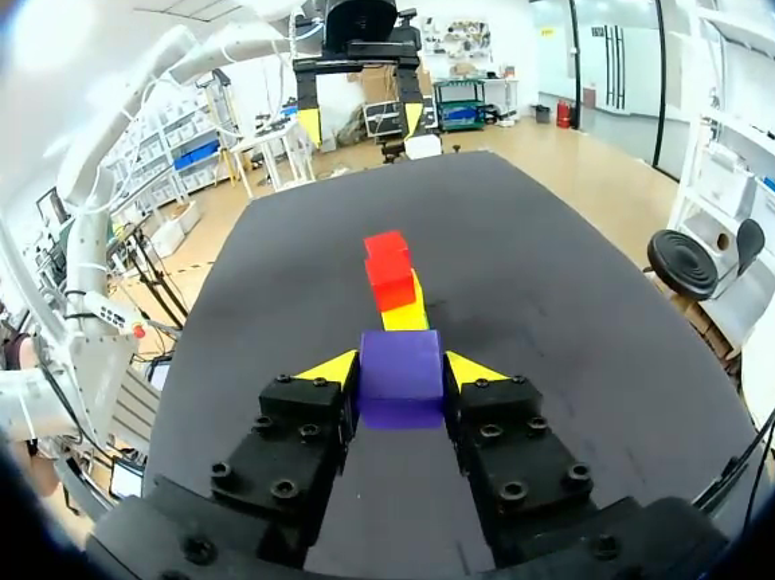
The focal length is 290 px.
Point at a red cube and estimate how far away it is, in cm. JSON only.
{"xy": [390, 271], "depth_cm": 20.1}
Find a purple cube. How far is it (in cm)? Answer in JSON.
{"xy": [400, 390], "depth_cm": 8.2}
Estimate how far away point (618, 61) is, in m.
2.297
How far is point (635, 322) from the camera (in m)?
0.244
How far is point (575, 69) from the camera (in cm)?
309.6
